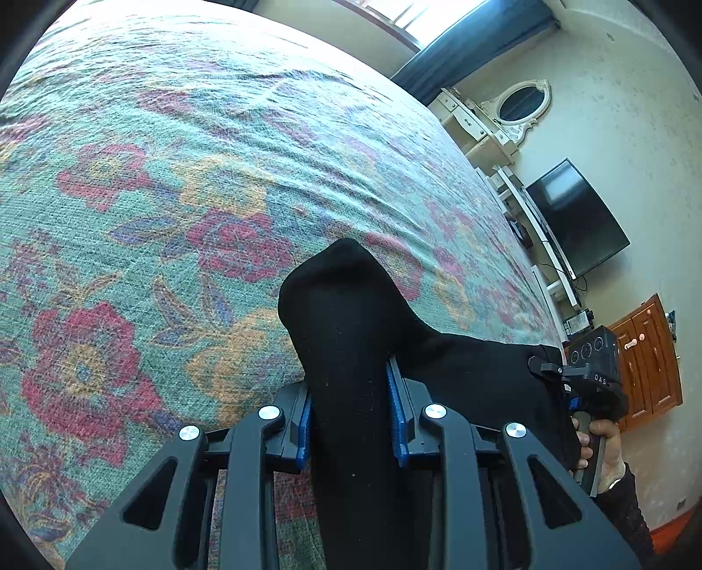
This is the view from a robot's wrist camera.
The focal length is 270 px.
Q: How far is the point at column 351, row 315 away from the floral cover at column 175, row 183? Roughly is fine.
A: The segment joining the point at column 351, row 315 and the floral cover at column 175, row 183 has a length of 140 mm.
Q: Please give distance of the spot at column 555, row 303 from the spot at column 352, row 83. Roughly is fine.
A: The segment joining the spot at column 555, row 303 and the spot at column 352, row 83 has a length of 1586 mm.
Q: How far is it from the spot at column 191, row 172 over to the spot at column 474, row 314? Roughly is fine.
A: The distance separating the spot at column 191, row 172 and the spot at column 474, row 314 is roughly 327 mm.
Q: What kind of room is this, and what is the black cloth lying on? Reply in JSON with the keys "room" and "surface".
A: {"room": "bedroom", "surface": "bed with a floral cover"}
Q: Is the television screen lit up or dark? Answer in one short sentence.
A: The television screen is dark.
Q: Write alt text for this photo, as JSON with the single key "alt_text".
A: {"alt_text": "Gripper jaws with blue inner pads around a piece of black fabric over a flowered bedspread, while a hand at the right holds another gripper device at the fabric's far end."}
Q: how far away is the point at column 351, row 315 from the camera in this shot
Roughly is fine.
A: The camera sees the point at column 351, row 315 at a depth of 121 mm.
